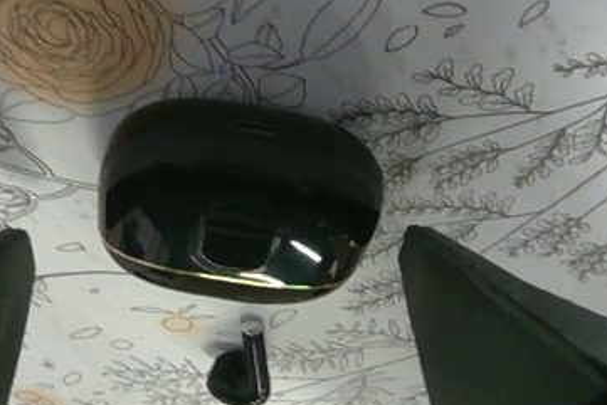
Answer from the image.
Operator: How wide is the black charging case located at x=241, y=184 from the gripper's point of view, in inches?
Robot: roughly 2.0 in
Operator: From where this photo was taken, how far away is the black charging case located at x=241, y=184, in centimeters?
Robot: roughly 12.5 cm
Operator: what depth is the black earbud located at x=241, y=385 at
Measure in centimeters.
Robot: roughly 20.4 cm
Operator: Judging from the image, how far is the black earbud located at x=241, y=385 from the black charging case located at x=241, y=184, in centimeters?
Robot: roughly 9.9 cm
